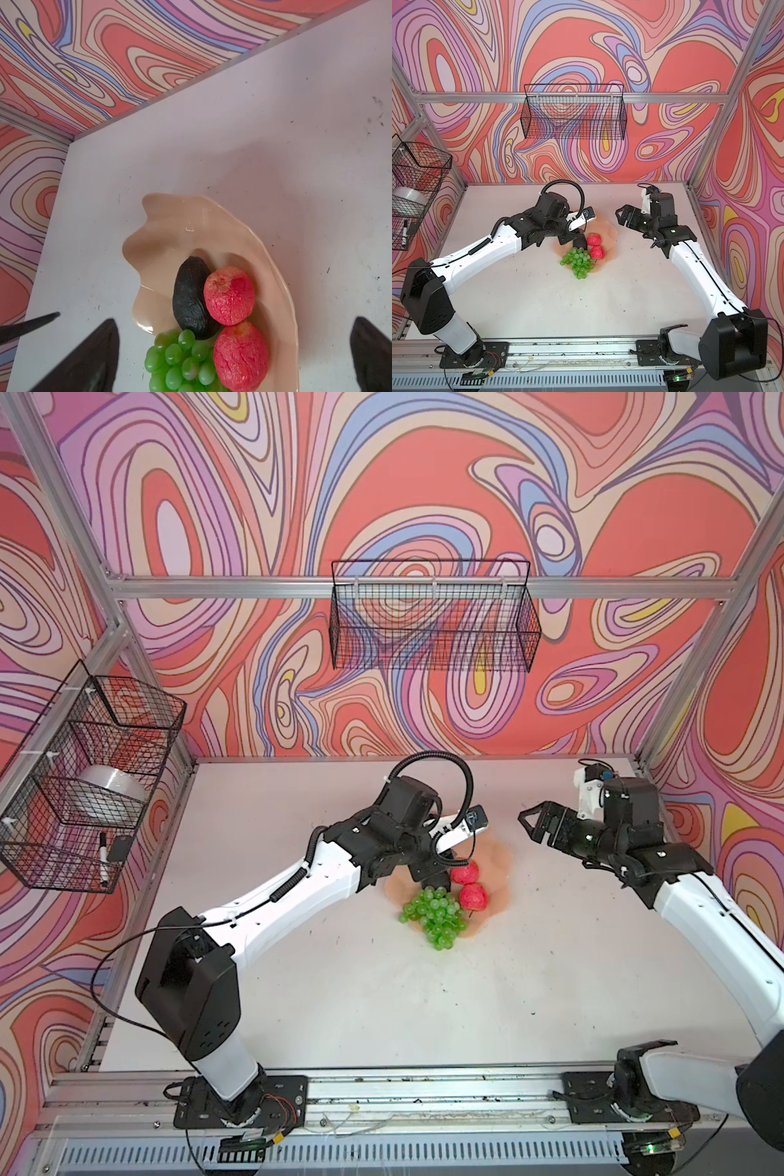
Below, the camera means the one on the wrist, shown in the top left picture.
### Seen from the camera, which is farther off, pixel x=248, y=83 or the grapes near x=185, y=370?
Pixel x=248, y=83.

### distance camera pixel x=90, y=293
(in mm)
564mm.

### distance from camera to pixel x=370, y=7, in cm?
31.5cm.

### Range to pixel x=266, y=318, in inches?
11.2in.

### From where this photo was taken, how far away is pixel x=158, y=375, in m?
0.299m.

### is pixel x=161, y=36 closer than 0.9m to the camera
Yep.

